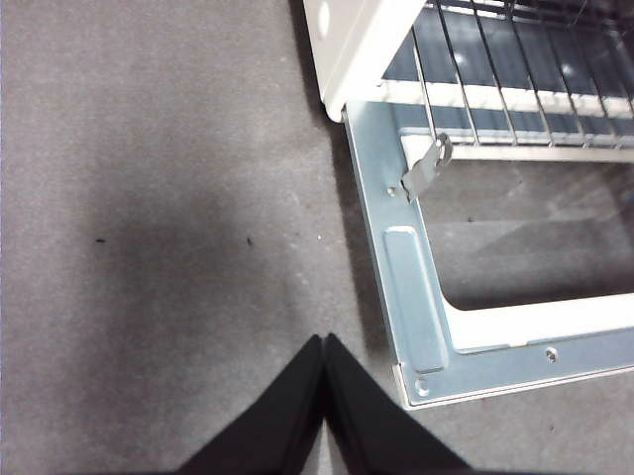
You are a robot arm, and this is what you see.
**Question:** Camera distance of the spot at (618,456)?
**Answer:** ~0.266 m

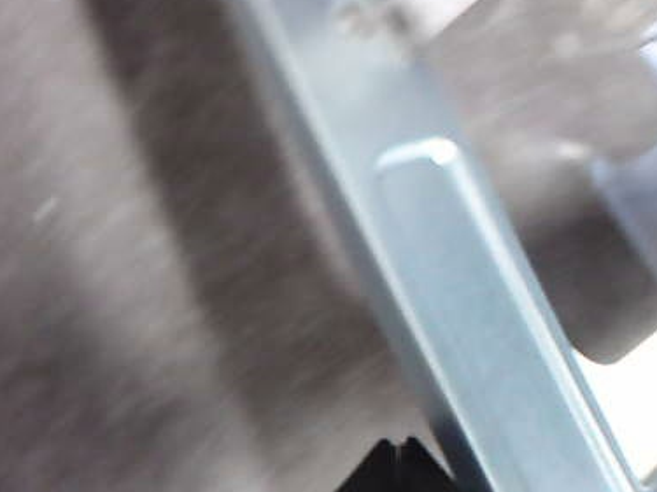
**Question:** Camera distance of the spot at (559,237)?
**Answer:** ~0.217 m

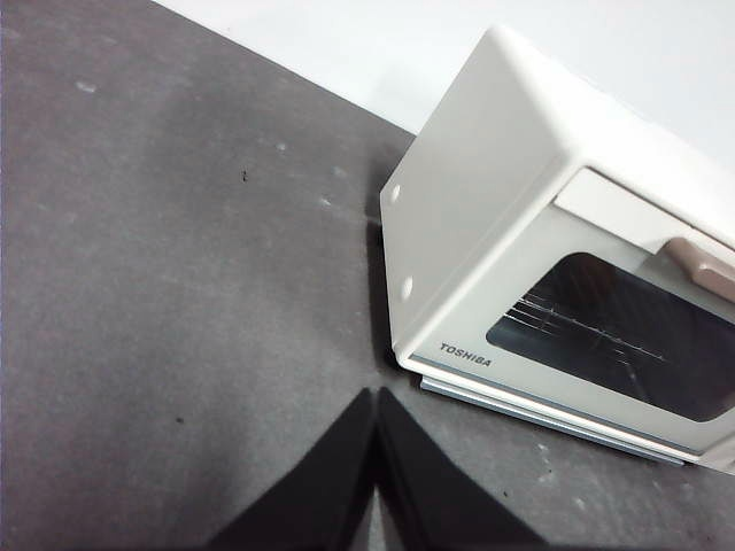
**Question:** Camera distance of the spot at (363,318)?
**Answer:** ~0.409 m

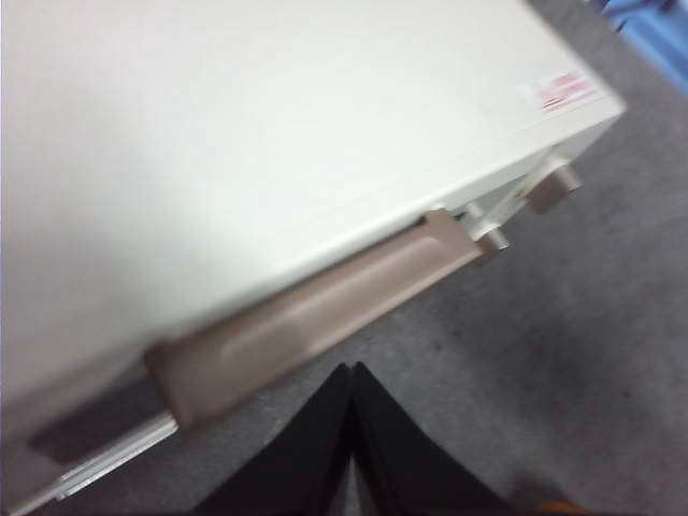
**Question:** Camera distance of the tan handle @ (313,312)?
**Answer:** ~0.171 m

